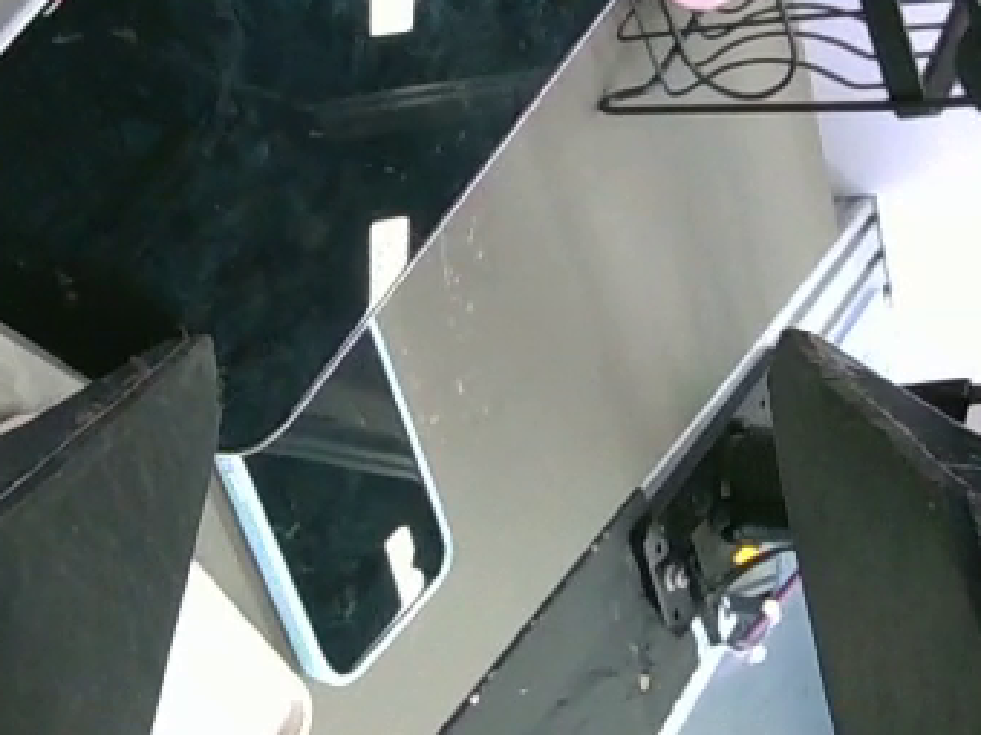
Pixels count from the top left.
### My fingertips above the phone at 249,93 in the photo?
no

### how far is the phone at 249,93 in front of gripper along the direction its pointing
~1.9 cm

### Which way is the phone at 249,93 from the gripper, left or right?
left

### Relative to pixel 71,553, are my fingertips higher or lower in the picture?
higher

